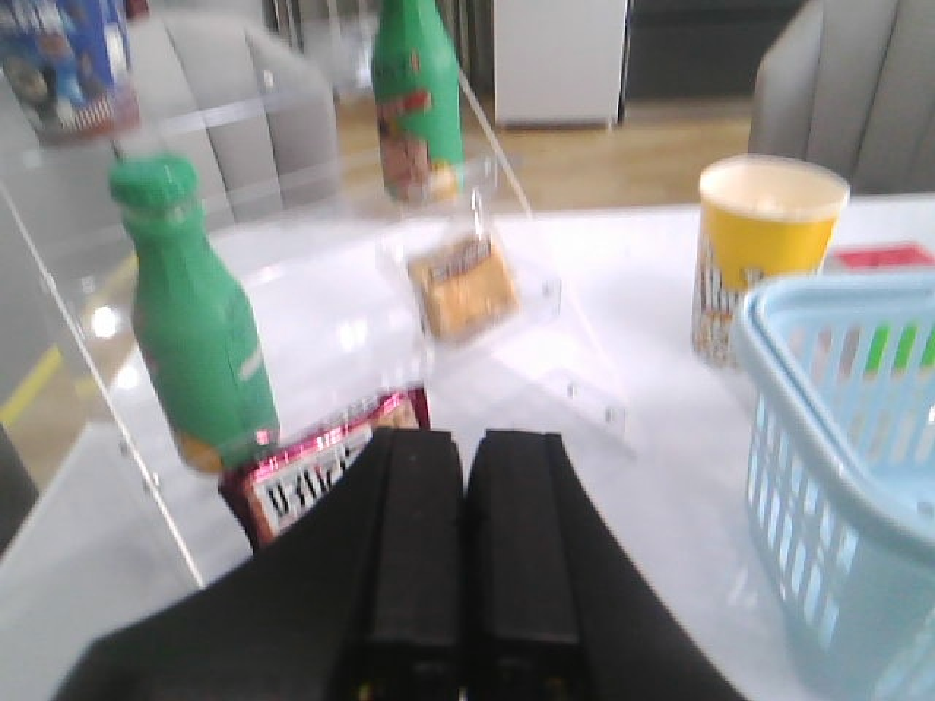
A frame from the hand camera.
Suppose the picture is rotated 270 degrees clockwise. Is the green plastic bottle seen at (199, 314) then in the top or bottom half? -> bottom
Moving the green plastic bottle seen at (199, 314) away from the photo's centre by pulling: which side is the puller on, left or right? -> left
